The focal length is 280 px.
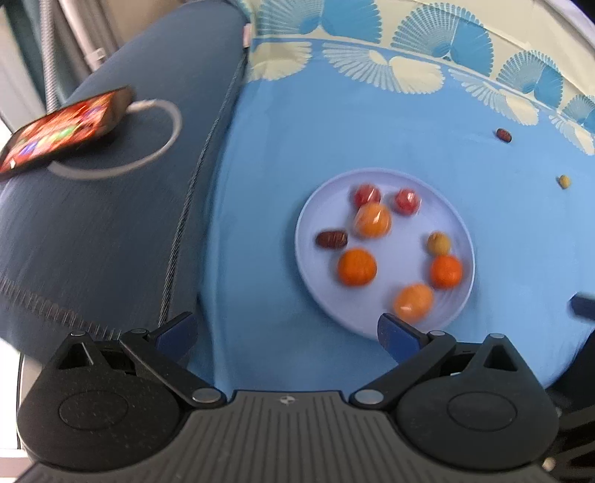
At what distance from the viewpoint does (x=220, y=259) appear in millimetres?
279

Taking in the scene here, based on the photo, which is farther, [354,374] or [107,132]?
[354,374]

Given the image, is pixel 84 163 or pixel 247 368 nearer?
pixel 84 163

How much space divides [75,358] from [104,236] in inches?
4.79

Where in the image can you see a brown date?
[331, 239]

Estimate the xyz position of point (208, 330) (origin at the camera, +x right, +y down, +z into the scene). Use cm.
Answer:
(-7.6, 7.7, 24.3)

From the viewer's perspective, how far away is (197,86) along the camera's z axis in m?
0.287

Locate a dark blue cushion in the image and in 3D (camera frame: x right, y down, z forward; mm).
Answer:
(111,230), at (-131, -13, 173)

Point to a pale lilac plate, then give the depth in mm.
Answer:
(309, 226), 292 mm

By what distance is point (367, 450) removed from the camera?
4.2 centimetres

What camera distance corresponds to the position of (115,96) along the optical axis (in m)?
0.183

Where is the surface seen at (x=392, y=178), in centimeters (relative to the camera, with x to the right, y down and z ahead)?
(12.5, -8.5, 31.4)

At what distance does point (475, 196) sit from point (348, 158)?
192 mm

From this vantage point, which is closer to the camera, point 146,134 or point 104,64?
point 146,134

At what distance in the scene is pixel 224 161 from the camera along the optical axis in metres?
0.336

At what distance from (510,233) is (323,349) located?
303 mm

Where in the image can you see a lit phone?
[63,129]

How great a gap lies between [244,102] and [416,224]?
1.087 ft

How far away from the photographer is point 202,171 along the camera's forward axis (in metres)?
0.309

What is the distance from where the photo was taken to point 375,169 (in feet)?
1.034

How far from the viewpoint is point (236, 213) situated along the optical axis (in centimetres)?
30.8
